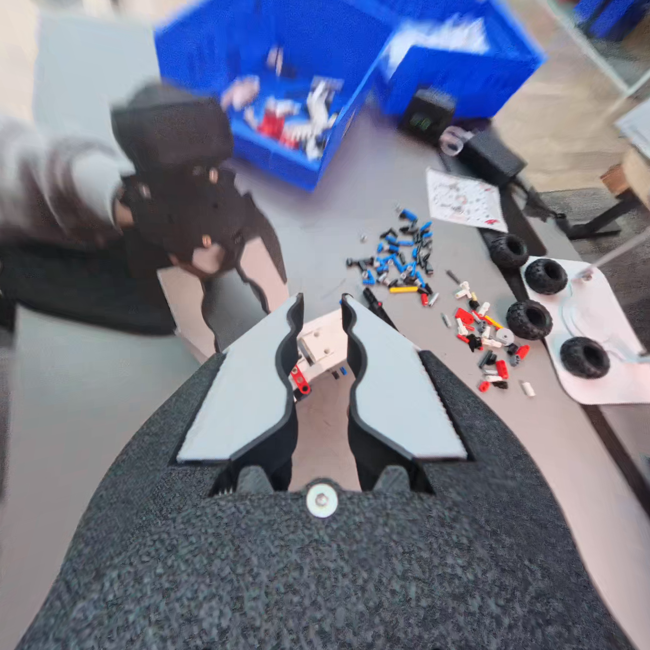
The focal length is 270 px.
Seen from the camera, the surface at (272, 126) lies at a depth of three hundred ninety-one millimetres.
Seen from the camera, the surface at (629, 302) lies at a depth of one thousand four hundred ninety-seven millimetres.
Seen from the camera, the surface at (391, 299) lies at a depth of three hundred fifty-two millimetres.
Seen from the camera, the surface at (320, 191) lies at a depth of three hundred ninety-five millimetres.
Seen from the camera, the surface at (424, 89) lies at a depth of four hundred forty millimetres.
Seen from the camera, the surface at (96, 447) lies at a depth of two hundred thirty-three millimetres.
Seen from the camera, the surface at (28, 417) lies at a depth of two hundred thirty-one millimetres.
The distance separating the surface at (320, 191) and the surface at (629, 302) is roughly two thousand seven millimetres.
